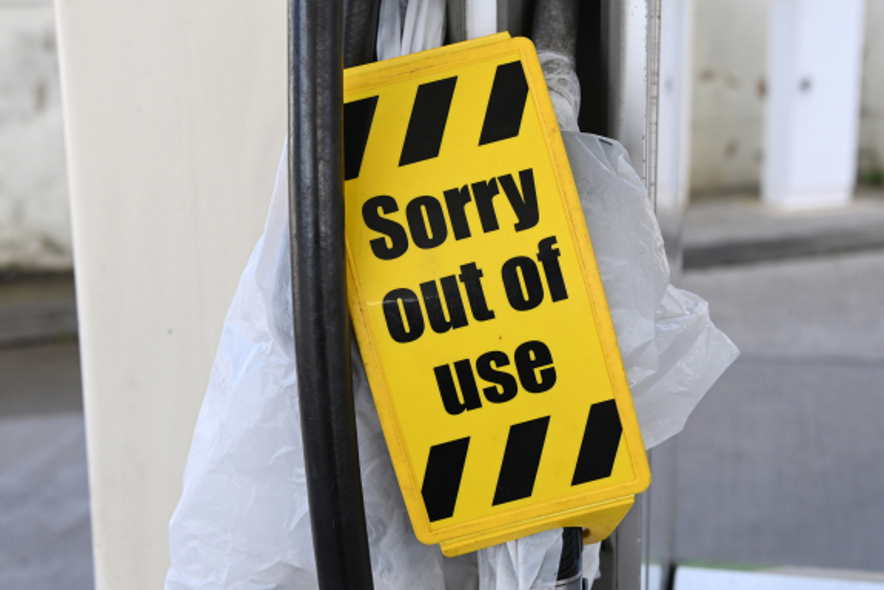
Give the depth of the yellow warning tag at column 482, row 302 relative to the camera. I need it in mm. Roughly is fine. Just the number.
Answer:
647
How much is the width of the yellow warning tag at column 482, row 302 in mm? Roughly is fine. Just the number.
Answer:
124
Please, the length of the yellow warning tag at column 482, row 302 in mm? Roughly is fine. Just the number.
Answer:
245
